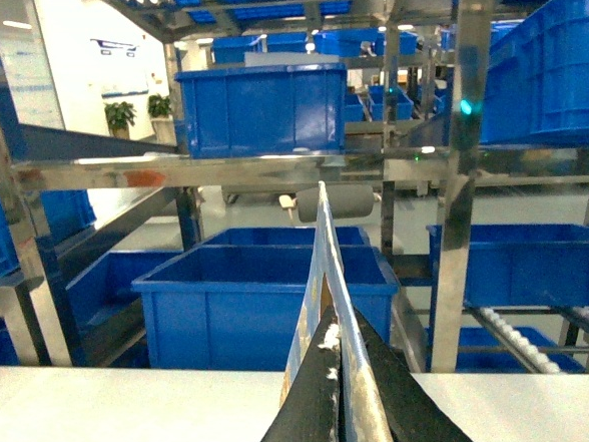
Q: The spot at (459,146): less than 0.8 metres from camera?
A: yep
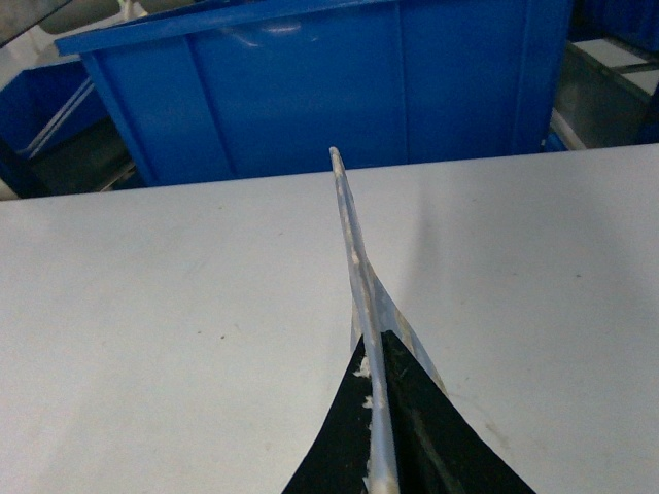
Q: The spot at (88,446): less than 0.1 metres from camera?
A: nope
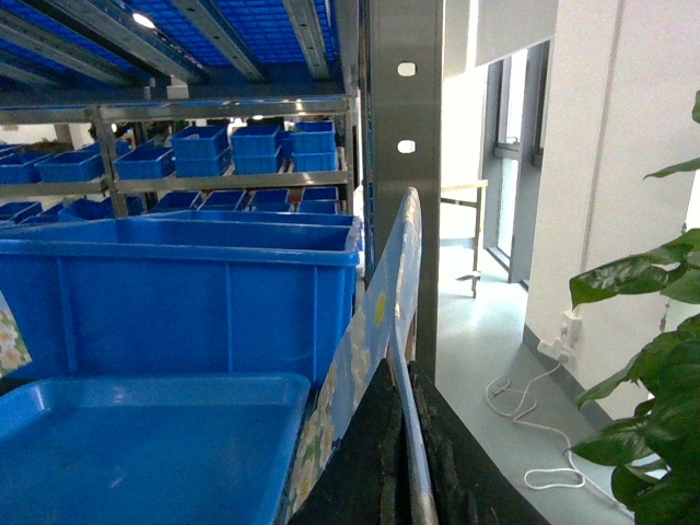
Q: The spot at (615,100): less than 0.9 metres from camera?
A: nope
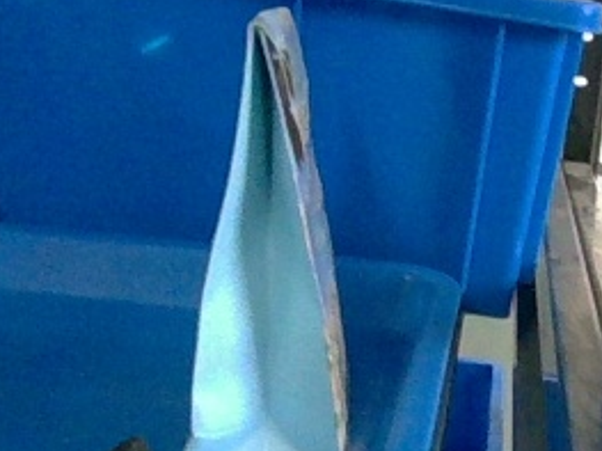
Q: The spot at (140,424): less than 0.7 metres from camera?
A: yep
